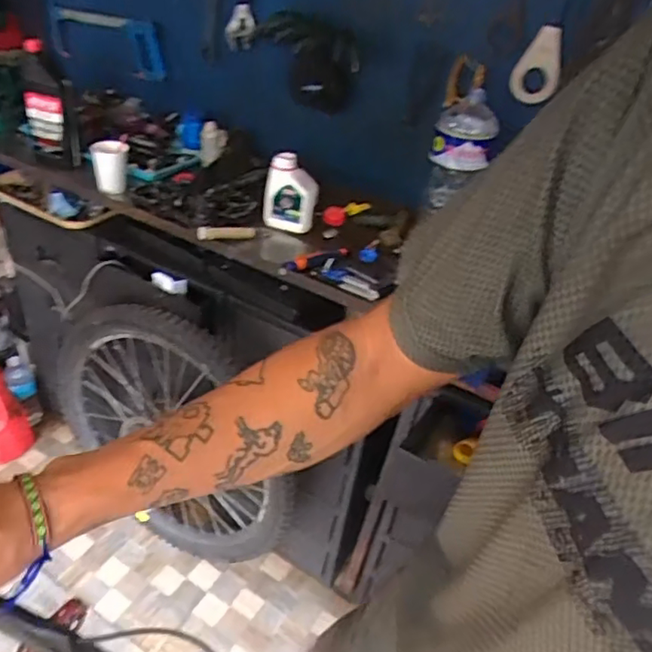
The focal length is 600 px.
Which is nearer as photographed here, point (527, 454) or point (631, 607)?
point (631, 607)

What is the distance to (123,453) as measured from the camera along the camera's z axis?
1.196 ft

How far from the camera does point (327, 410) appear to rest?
0.410m

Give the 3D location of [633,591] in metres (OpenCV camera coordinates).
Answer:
(0.116, 0.102, 0.234)

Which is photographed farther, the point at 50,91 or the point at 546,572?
the point at 50,91

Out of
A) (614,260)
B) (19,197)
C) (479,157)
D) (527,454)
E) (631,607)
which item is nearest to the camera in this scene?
(631,607)

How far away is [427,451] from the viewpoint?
1118 millimetres

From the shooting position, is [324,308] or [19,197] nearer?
[324,308]

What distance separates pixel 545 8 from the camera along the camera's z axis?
1069 mm

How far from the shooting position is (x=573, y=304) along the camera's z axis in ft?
0.952

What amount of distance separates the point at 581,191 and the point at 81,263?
1.363 metres

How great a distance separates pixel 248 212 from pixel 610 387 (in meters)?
1.074

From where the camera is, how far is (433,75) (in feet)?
4.162

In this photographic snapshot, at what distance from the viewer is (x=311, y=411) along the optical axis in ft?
1.329

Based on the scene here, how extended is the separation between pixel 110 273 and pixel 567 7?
1043 mm

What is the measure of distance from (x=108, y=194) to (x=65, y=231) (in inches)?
7.20

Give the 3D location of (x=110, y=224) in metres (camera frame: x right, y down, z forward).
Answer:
(-0.506, -0.235, 1.362)

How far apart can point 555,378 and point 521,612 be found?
0.117m

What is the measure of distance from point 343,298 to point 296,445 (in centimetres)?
69.3

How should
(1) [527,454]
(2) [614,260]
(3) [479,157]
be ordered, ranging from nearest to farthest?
1. (2) [614,260]
2. (1) [527,454]
3. (3) [479,157]

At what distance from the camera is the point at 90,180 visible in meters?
1.320

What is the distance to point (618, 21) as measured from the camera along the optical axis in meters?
1.032

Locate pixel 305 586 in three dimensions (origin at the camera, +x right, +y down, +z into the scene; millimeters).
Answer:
(-58, 699, 1573)
